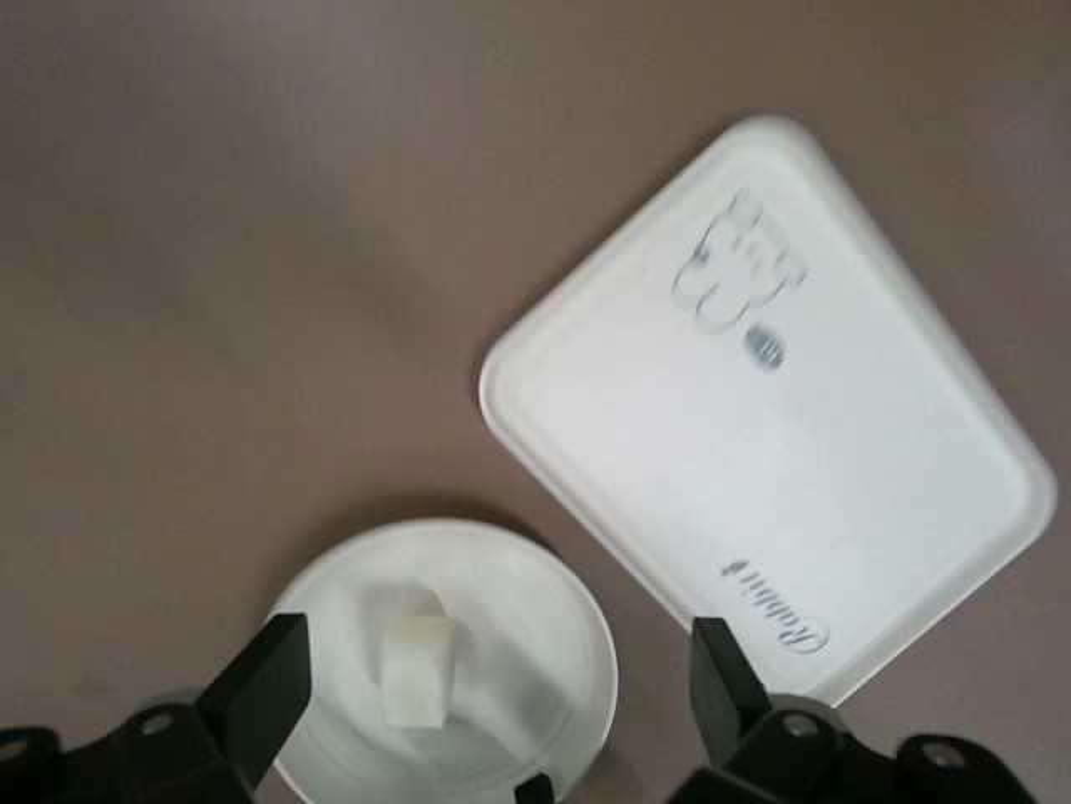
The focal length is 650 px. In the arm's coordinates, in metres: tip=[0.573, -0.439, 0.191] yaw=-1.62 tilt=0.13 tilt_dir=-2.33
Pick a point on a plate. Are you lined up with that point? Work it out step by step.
Plate: at (532, 702)
Spot straight below the gripper: (485, 459)
Offset right in the image ~ 0.023 m
Offset up in the image ~ -0.151 m
Image right, in the arm's axes = (cos(yaw), sin(yaw)) = (cos(-1.62), sin(-1.62)) = (-0.049, -0.999)
Image up, in the arm's axes = (-sin(yaw), cos(yaw)) = (0.999, -0.049)
Move = offset right * image right + offset up * image up = 0.023 * (-0.049, -0.999) + (-0.151) * (0.999, -0.049) = (-0.152, -0.016) m
Goal = tip + move = (0.573, -0.439) + (-0.152, -0.016) = (0.421, -0.455) m
Length of the move = sqrt((-0.152)**2 + (-0.016)**2) = 0.153 m
Lined up (within 0.02 m)? 0.153 >= 0.02, so no
